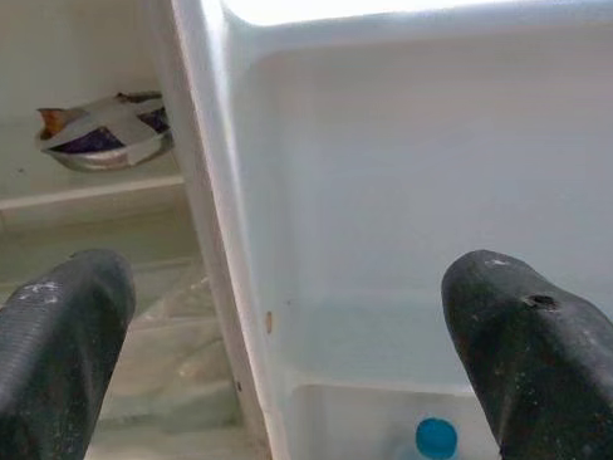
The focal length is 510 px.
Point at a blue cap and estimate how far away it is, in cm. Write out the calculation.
Location: (436, 436)
Endpoints: (416, 439), (456, 439)
Apparent size = 456 − 416 = 40 px
True size ≈ 3.1 cm
Depth = focal length × true size / apparent size = 510 × 3.1 / 40 = 39.5 cm
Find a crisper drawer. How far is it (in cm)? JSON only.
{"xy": [168, 443], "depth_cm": 69.2}
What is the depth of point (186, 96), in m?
0.206
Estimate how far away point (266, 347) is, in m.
0.303
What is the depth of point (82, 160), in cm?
47.7
